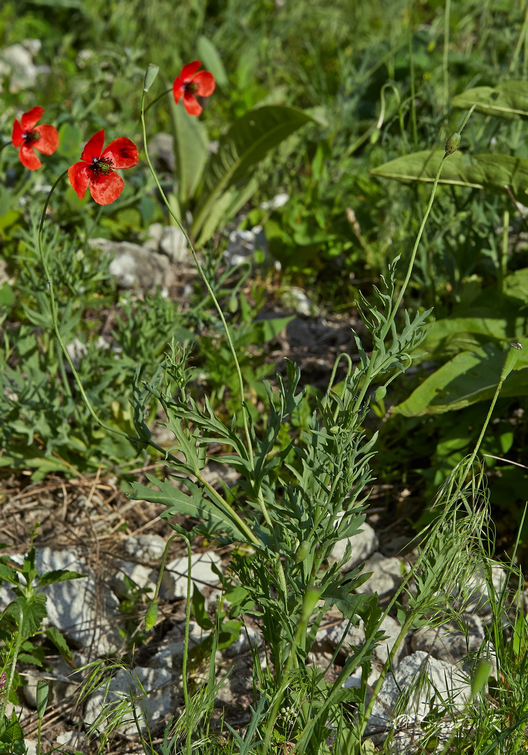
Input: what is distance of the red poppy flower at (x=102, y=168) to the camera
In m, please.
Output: 0.673 m.
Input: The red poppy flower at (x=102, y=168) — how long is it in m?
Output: 0.051 m.
